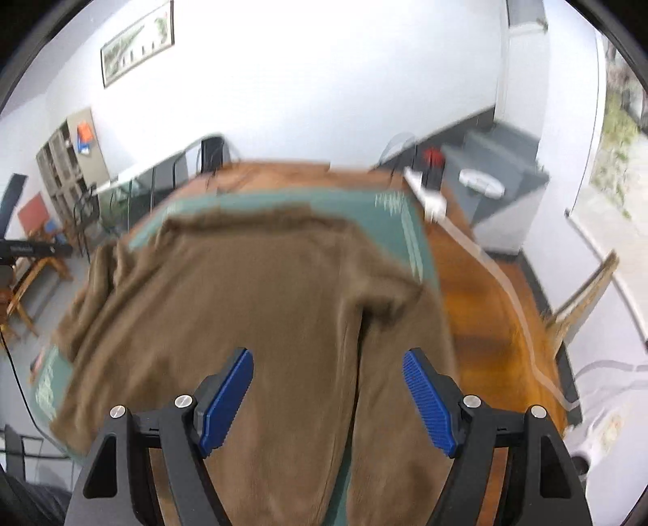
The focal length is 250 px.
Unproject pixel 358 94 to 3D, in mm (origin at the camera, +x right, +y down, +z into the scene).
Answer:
(222, -1433, 1466)

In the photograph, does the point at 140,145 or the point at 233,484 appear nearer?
the point at 233,484

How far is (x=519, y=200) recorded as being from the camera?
1.02 metres

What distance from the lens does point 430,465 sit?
0.611 feet

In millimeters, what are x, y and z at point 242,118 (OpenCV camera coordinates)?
(-725, -1405, 1670)

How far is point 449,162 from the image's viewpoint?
149.8 cm

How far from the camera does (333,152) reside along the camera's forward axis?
1832 mm

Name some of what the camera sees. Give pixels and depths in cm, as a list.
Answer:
- sweater [227, 300]: 34.6 cm
- mat [389, 219]: 50.8 cm

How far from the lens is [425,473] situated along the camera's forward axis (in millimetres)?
181

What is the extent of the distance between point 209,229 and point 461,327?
506 mm

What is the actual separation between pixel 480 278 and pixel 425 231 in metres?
0.16

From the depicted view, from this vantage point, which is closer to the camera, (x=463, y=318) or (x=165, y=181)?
(x=463, y=318)

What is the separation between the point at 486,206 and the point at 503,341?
114.2cm

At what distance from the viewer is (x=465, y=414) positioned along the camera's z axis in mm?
65

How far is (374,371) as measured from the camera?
0.27 m

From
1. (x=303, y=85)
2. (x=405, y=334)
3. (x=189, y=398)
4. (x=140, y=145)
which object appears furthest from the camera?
(x=140, y=145)

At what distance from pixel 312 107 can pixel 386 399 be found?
201.8 centimetres

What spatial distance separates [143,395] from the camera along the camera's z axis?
234 mm
